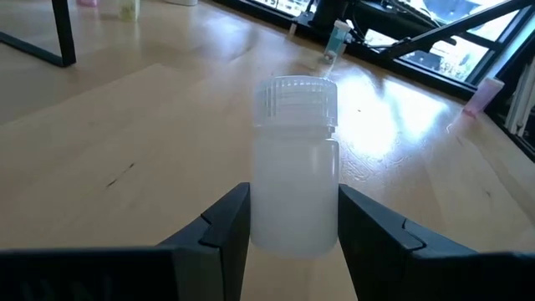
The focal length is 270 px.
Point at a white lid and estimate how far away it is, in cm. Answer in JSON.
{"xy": [296, 99], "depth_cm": 8.8}
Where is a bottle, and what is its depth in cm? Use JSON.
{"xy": [294, 184], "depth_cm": 8.7}
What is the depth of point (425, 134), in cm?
33.1
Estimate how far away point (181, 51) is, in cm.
31.1
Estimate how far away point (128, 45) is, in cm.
28.1
